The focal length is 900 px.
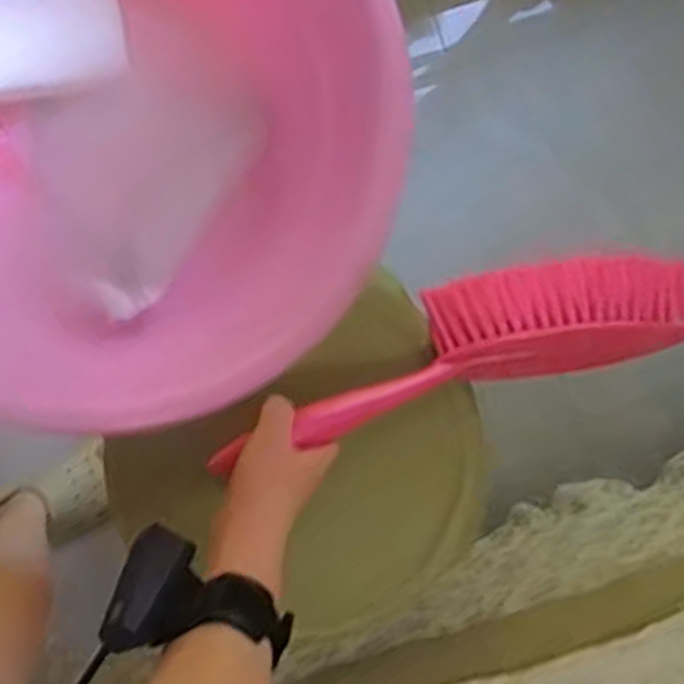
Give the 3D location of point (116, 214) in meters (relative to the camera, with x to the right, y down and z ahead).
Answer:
(-0.152, -0.086, 0.585)

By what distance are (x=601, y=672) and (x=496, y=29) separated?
5.264 feet

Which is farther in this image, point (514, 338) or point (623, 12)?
point (623, 12)

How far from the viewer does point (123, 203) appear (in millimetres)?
586

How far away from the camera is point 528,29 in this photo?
6.795ft

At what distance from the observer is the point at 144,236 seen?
587mm

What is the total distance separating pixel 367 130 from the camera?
0.52 metres

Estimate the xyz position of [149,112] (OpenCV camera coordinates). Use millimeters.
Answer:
(-129, -154, 581)

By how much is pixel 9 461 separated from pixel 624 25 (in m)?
1.60

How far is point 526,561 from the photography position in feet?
3.43

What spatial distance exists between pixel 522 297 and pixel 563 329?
0.135ft

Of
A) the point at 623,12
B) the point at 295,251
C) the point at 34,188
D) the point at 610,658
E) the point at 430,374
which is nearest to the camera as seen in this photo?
the point at 295,251

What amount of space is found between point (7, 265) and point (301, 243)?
7.81 inches

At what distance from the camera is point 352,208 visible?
500mm

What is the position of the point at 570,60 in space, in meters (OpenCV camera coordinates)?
(0.503, -0.634, 2.069)

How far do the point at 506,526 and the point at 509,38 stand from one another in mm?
1288

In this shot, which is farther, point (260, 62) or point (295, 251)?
point (260, 62)

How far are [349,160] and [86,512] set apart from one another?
862 millimetres

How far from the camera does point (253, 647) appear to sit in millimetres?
494

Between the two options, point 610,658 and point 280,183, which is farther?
point 610,658

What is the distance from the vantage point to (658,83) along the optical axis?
2.02 m

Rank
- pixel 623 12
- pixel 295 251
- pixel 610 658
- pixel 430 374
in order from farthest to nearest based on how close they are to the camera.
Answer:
pixel 623 12 → pixel 610 658 → pixel 430 374 → pixel 295 251

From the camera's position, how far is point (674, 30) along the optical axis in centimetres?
199.3
